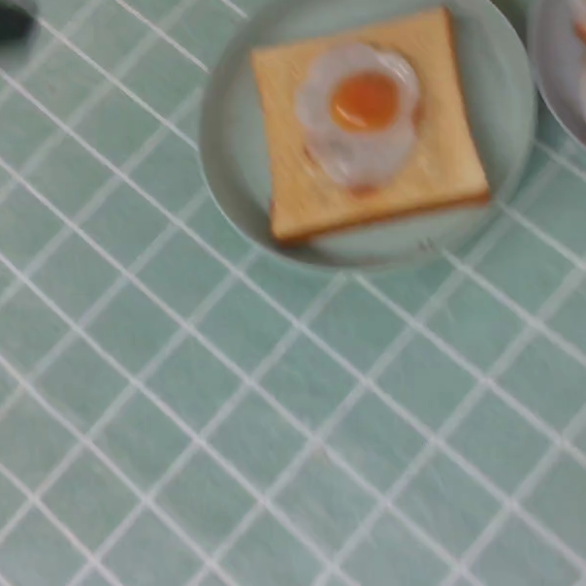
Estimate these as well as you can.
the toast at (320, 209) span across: 109 millimetres
